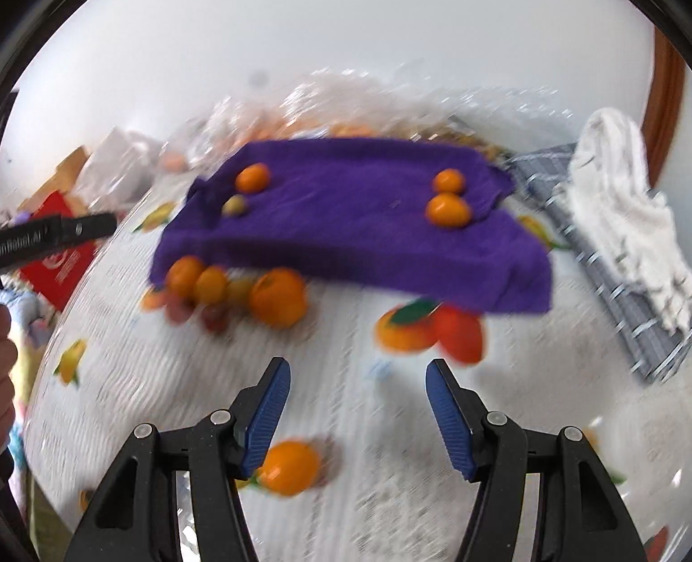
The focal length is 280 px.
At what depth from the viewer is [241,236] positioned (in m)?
0.223

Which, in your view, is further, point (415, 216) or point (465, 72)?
point (465, 72)

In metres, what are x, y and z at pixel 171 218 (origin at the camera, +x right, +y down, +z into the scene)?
(-0.245, -0.090, 0.327)

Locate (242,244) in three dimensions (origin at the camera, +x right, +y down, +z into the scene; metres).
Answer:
(-0.089, -0.032, 0.225)

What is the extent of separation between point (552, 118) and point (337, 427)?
0.434 m

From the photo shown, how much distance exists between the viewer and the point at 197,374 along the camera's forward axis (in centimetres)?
18.6

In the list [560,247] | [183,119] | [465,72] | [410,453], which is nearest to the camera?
[410,453]

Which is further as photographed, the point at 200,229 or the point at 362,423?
the point at 200,229

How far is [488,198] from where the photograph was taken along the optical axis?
0.243m

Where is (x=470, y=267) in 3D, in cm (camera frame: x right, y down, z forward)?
(9.0, -1.0, 18.6)

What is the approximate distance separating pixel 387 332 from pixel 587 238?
22.8 cm

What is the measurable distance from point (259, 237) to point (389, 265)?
10.8cm

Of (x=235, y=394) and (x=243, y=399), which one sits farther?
(x=235, y=394)

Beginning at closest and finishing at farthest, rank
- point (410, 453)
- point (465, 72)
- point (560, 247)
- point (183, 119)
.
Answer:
point (410, 453) → point (560, 247) → point (465, 72) → point (183, 119)

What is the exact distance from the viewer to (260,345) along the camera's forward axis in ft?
0.653

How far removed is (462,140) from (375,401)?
35.6cm

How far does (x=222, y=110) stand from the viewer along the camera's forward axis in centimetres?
36.7

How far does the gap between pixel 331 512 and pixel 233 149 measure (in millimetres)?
458

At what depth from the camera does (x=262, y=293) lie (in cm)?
18.8

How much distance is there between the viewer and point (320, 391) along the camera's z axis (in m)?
0.173

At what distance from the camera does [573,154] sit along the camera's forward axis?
0.857 feet

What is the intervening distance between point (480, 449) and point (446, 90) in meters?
0.400

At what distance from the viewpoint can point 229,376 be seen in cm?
18.4
